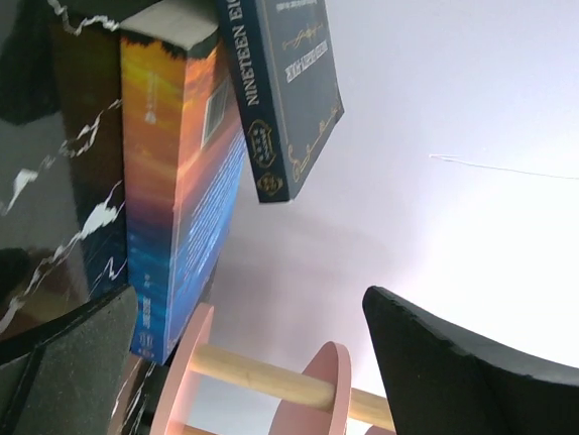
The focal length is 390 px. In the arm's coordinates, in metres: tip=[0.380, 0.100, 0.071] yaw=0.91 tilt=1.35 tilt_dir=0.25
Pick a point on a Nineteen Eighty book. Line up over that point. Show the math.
Nineteen Eighty book: pixel (277, 39)
Where the gripper would land: (84, 246)
Offset right in the picture ≈ 0.097 m
Offset up in the picture ≈ 0.003 m
Picture right, in the arm's axes = (cos(yaw), sin(yaw)) = (cos(0.91), sin(0.91)) = (0.614, 0.790)
Picture up, in the arm's axes = (-sin(yaw), cos(yaw)) = (-0.790, 0.614)
Move = offset right × picture right + offset up × picture up = 0.097 × (0.614, 0.790) + 0.003 × (-0.790, 0.614) = (0.057, 0.078) m
Goal = tip + move = (0.380, 0.100) + (0.057, 0.078) = (0.437, 0.178) m
Distance to move = √(0.057² + 0.078²) = 0.097 m
Lined up already (within 0.02 m)? 0.097 ≥ 0.02, so no
